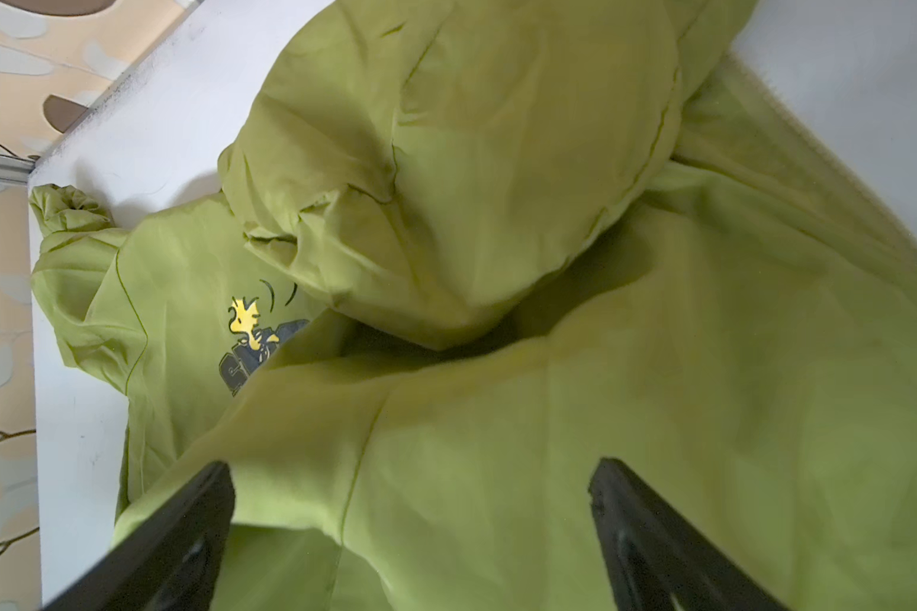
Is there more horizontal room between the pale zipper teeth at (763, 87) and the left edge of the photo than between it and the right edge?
Yes.
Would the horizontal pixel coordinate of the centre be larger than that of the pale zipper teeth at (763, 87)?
No.
